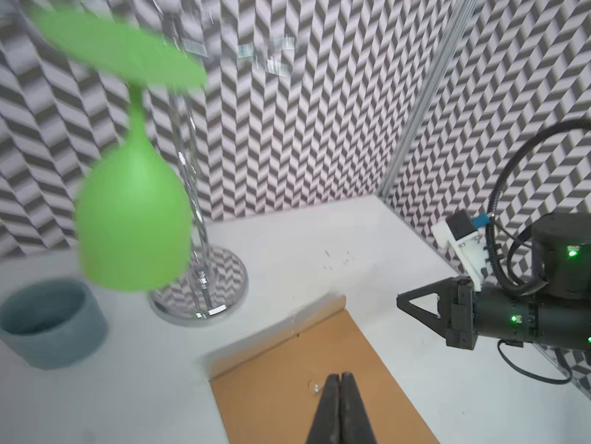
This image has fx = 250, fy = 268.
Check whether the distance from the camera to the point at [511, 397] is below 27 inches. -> yes
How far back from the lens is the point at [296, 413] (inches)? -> That's 12.8 inches.
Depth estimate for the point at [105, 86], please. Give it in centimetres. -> Depth: 38.6 centimetres.
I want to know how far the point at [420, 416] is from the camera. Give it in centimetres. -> The camera is 34.9 centimetres from the point at [420, 416].
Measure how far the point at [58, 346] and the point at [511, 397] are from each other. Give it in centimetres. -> roughly 68.2 centimetres
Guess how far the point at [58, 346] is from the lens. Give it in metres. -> About 0.310 metres from the camera.
